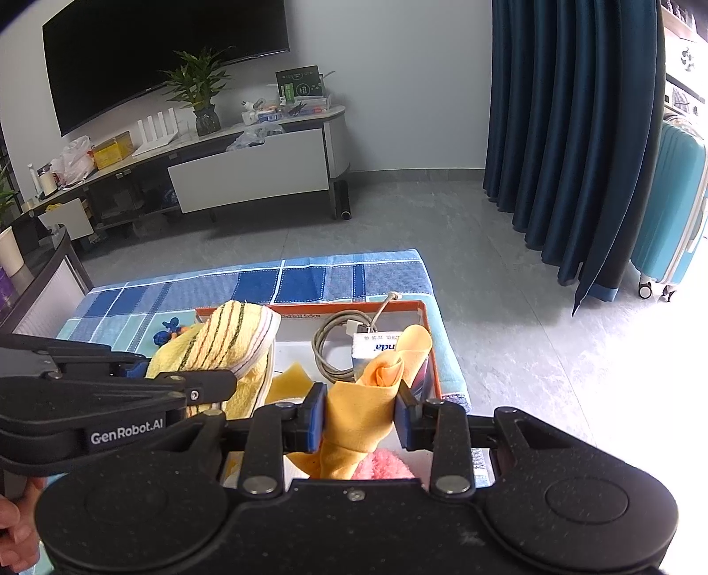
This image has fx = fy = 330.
**Question:** i need the depth for the spot at pixel (319, 462)
(Unit: mm) A rough figure will do.
**Answer:** 119 mm.

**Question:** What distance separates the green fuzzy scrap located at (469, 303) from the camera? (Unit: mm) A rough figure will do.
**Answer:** Not visible.

**Question:** depth from camera for the orange cloth located at (367, 398)
(Unit: mm) A rough figure will do.
**Answer:** 120 mm.

